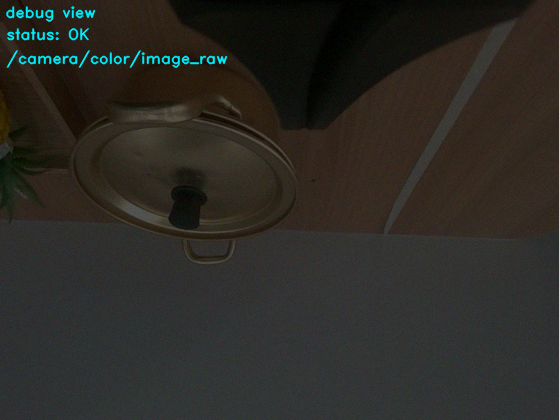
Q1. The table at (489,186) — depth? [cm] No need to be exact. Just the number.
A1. 40

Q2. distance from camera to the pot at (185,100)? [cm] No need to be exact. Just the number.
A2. 20

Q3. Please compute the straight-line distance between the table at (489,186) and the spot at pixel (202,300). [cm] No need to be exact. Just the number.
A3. 35

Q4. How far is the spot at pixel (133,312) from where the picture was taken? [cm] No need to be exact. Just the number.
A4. 44

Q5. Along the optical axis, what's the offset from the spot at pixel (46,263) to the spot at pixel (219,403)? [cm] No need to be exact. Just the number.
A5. -7

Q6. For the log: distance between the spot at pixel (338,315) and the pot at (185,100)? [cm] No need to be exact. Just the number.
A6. 33

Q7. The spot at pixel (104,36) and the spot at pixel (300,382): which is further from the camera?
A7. spot at pixel (300,382)

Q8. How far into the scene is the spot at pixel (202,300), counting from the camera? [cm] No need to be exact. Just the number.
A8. 45

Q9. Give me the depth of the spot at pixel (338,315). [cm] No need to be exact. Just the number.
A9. 45

